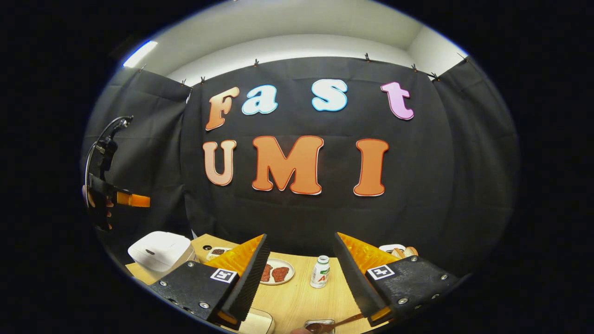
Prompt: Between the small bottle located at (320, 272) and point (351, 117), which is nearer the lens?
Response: the small bottle located at (320, 272)

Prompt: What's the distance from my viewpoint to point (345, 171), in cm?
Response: 54.6 cm

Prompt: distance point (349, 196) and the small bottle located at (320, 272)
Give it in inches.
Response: 13.3 in

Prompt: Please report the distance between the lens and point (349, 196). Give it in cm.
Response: 54.5 cm

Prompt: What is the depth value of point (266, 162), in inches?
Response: 24.2 in

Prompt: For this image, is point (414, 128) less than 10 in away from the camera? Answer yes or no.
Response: no

